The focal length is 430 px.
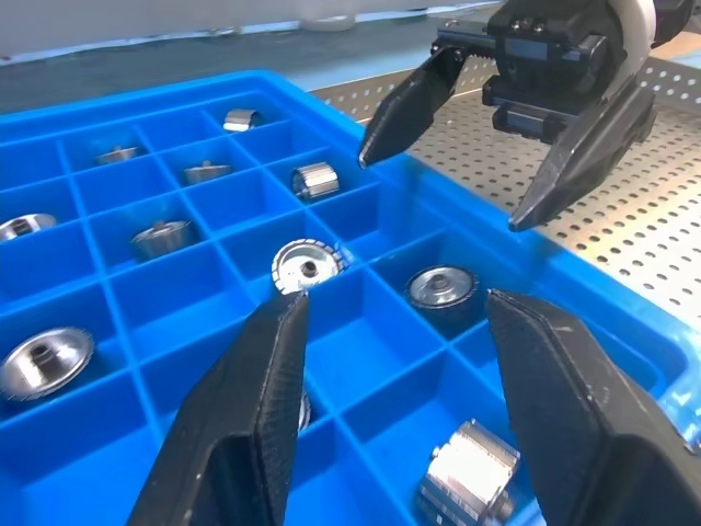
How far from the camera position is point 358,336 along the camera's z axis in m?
0.209

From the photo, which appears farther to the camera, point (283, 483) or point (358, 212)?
point (358, 212)

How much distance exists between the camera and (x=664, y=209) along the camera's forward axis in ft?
1.058

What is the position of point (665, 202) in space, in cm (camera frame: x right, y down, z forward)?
(24.9, -5.0, 33.2)

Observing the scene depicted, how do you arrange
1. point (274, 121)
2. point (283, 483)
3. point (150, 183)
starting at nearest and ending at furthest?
1. point (283, 483)
2. point (150, 183)
3. point (274, 121)

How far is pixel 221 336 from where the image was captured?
17.5cm

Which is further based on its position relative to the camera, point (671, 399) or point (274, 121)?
point (274, 121)

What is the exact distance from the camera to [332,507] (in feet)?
0.492

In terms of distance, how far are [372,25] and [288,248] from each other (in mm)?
617

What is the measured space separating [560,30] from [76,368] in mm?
237

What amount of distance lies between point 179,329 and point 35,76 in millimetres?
486

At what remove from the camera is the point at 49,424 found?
151 millimetres

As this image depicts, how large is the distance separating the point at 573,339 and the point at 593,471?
2.2 cm

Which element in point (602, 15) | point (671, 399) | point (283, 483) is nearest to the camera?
point (283, 483)

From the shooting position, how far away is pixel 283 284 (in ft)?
0.688

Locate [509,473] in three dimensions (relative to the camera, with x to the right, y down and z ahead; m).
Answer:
(0.053, 0.068, 0.138)

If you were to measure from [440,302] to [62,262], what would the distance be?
0.659 feet

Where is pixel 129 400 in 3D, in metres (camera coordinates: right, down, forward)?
(-0.085, 0.052, 0.164)

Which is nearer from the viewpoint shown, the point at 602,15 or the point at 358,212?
the point at 602,15

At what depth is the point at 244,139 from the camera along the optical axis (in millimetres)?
307

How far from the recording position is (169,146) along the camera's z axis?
33.0cm

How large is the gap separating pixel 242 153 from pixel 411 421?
205 mm

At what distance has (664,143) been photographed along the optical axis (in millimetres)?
410
